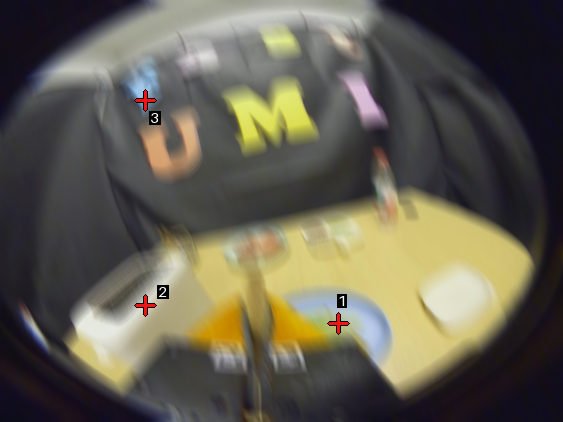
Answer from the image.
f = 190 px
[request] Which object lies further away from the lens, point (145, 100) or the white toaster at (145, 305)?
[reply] Point (145, 100).
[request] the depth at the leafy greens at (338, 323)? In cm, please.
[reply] 20.2 cm.
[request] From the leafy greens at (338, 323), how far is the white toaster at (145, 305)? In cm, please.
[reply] 23.6 cm.
